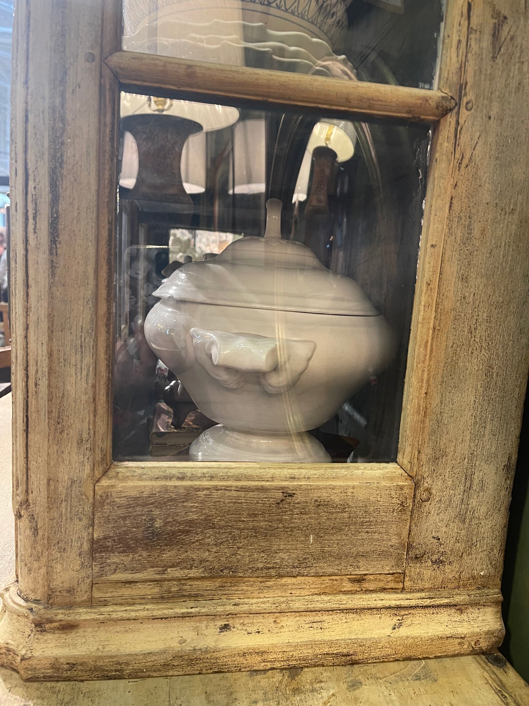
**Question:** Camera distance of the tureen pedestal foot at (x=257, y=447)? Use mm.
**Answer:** It's about 624 millimetres away.

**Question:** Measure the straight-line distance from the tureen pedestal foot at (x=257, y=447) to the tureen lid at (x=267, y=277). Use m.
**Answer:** I get 0.192 metres.

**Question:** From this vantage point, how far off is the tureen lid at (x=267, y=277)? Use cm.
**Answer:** I'd estimate 60.4 centimetres.

